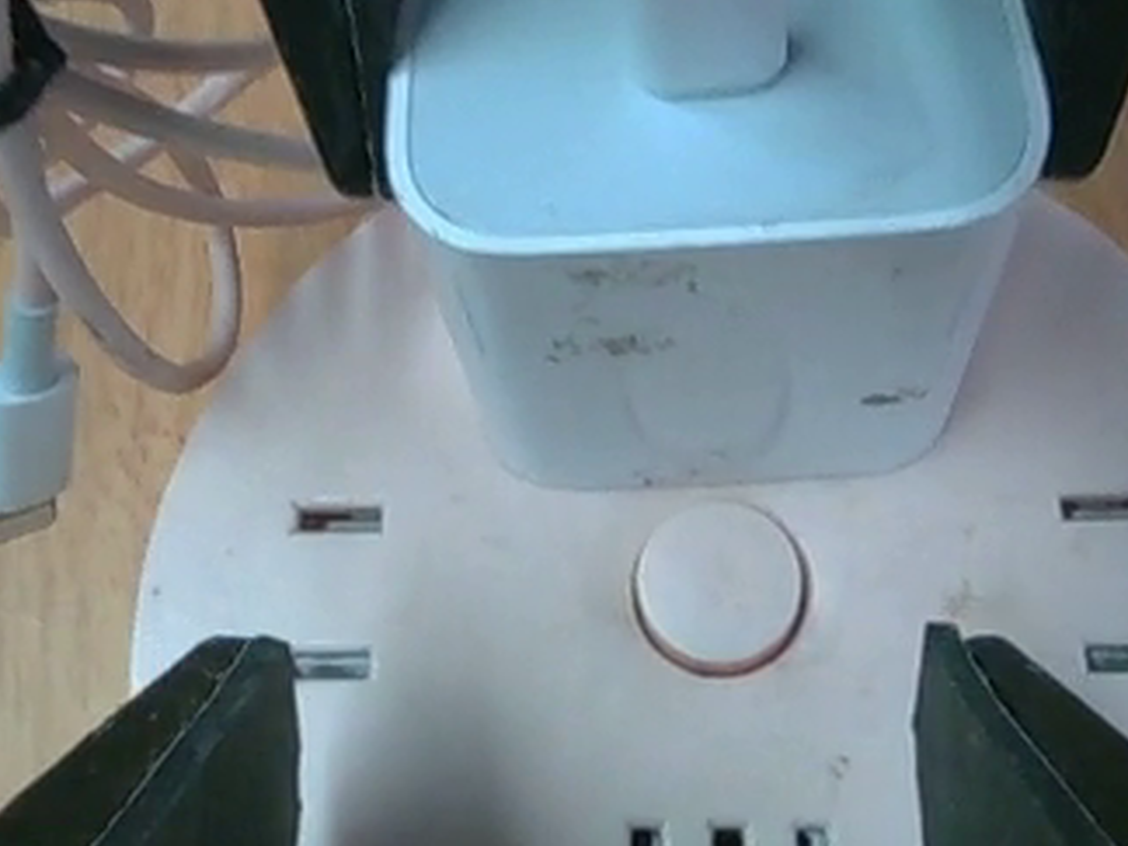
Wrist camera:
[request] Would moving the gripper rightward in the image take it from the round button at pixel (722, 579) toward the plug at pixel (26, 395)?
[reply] no
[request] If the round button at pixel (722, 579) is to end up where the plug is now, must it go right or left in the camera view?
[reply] left
